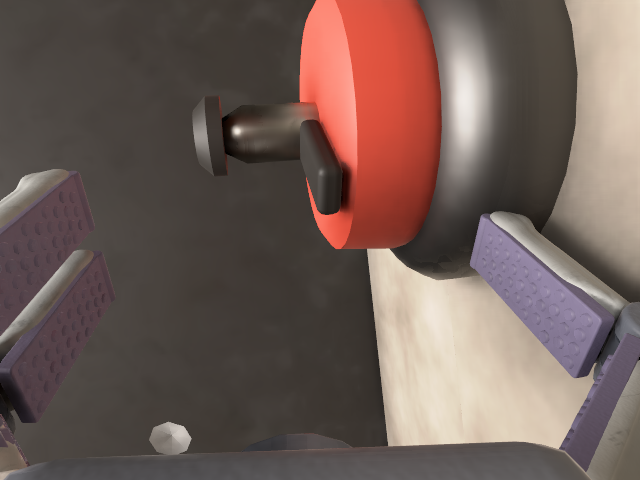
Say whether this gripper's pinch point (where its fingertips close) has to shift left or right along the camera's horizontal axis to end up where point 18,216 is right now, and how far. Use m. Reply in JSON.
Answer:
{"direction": "left", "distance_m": 0.060}

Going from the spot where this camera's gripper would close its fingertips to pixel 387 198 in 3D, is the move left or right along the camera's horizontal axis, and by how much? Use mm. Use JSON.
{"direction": "right", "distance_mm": 28}

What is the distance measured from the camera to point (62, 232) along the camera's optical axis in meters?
0.111

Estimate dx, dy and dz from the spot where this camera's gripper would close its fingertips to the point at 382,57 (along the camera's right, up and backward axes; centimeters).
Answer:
(2.5, 5.2, 0.7)

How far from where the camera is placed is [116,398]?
315mm

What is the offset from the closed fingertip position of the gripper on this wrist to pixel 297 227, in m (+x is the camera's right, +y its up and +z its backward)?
(-0.011, 0.009, -0.207)

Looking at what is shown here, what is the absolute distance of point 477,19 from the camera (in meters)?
0.119

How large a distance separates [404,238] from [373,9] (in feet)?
0.248

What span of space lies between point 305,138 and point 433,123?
4.4 cm

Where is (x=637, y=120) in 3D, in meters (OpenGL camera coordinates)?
(0.074, 0.028, -0.101)

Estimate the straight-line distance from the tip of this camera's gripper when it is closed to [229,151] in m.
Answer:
0.052

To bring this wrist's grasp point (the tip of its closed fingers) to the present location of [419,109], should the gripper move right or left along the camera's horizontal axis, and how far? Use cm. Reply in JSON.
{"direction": "right", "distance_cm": 3.6}

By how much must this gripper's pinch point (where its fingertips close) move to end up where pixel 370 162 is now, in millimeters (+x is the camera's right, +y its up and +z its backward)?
(22, 22, 3)

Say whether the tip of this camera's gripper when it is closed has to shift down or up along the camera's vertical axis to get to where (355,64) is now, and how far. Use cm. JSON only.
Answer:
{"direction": "up", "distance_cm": 5.0}

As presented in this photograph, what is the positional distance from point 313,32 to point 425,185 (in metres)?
0.070

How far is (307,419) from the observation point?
0.336 m

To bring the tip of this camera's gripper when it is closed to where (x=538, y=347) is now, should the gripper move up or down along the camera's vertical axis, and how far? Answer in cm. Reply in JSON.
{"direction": "down", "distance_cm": 3.7}

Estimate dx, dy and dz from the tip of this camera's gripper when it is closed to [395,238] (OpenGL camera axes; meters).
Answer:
(0.034, 0.000, -0.023)

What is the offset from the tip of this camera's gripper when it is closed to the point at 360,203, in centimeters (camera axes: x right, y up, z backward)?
(2.0, 1.1, -0.5)

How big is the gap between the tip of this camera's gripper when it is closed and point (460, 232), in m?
0.052
